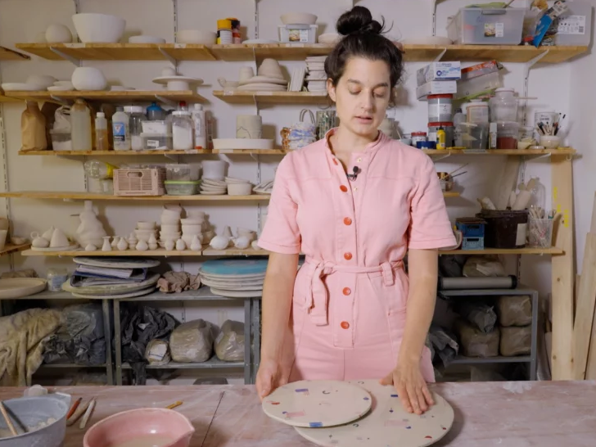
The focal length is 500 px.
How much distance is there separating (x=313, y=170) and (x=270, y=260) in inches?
11.6

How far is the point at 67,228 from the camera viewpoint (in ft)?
10.9

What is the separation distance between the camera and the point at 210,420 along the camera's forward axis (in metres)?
1.10

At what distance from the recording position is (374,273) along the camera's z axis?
56.4 inches

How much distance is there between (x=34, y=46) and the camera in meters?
2.87

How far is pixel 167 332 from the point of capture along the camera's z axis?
3.06 meters

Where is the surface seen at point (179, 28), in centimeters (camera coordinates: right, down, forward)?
(-73, -121, 314)

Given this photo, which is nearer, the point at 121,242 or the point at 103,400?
the point at 103,400

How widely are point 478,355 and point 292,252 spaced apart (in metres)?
1.89

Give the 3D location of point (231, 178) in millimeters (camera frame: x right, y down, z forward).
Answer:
(-392, -269, 2980)

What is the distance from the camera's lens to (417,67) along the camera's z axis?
3106 mm

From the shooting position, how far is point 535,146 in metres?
2.86

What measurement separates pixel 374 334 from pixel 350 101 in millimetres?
663

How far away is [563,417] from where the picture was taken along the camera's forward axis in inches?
41.7

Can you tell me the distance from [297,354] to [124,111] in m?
2.12

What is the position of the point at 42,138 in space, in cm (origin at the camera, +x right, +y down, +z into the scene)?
(-151, -50, 304)

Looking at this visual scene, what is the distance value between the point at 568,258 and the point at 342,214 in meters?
2.06

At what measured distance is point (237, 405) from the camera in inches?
45.4

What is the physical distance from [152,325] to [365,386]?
2161mm

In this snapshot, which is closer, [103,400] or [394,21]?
[103,400]

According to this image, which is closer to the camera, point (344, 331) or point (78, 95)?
point (344, 331)
